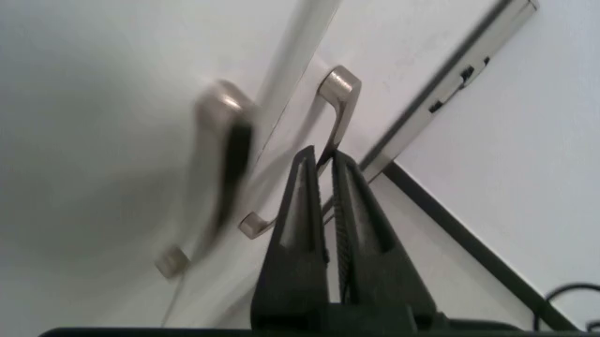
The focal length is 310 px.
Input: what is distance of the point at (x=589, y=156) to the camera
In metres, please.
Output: About 0.625 m from the camera.
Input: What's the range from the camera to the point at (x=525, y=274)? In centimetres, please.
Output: It's roughly 80.5 cm from the lens.
